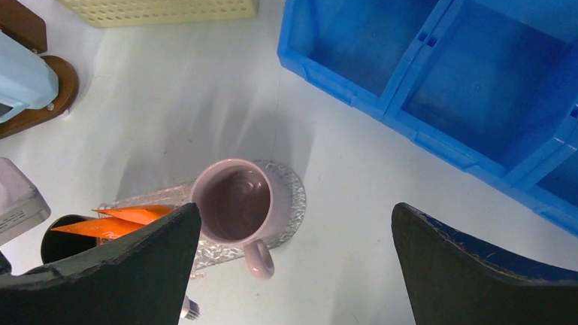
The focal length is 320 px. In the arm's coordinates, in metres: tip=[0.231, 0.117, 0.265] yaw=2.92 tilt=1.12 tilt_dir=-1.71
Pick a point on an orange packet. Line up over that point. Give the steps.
Orange packet: pixel (141, 215)
Going straight down, the gripper lands at: (330, 232)
Offset right in the picture ~ -0.168 m
Offset up in the picture ~ 0.009 m
Picture right, in the arm's axes = (cos(yaw), sin(yaw)) = (cos(2.92), sin(2.92)) = (-0.976, 0.220)
Picture up, in the arm's axes = (-sin(yaw), cos(yaw)) = (-0.220, -0.976)
Move = offset right * picture right + offset up * picture up = -0.168 * (-0.976, 0.220) + 0.009 * (-0.220, -0.976) = (0.162, -0.046) m
Target = tip + move = (0.231, 0.117) + (0.162, -0.046) = (0.393, 0.071) m
Distance to move = sqrt(0.162**2 + (-0.046)**2) = 0.168 m
Already lined up (within 0.02 m)? 0.168 >= 0.02, so no
